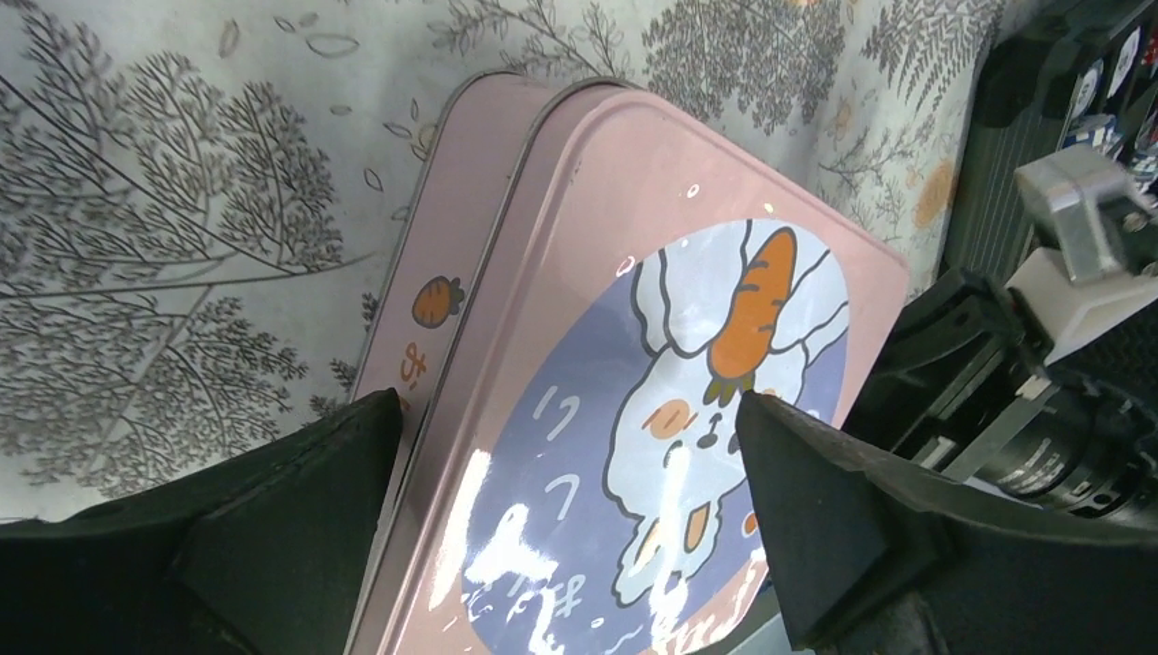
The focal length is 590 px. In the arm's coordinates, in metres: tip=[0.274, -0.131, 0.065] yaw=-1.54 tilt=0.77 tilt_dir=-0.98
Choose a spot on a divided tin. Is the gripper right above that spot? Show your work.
Divided tin: pixel (628, 280)
Spot straight below the gripper: (573, 407)
Offset right in the image ≈ 0.011 m
Offset up in the image ≈ 0.034 m
Image right, in the arm's axes = (cos(yaw), sin(yaw)) = (cos(-1.54), sin(-1.54)) = (0.031, -1.000)
Image up, in the arm's axes = (-sin(yaw), cos(yaw)) = (1.000, 0.031)
Move = offset right · image right + offset up · image up = 0.011 · (0.031, -1.000) + 0.034 · (1.000, 0.031) = (0.034, -0.010) m
Target = tip + move = (0.274, -0.131) + (0.034, -0.010) = (0.308, -0.141) m
Length of the move = √(0.034² + (-0.010)²) = 0.035 m
Lined up (within 0.02 m)? 0.035 ≥ 0.02, so no
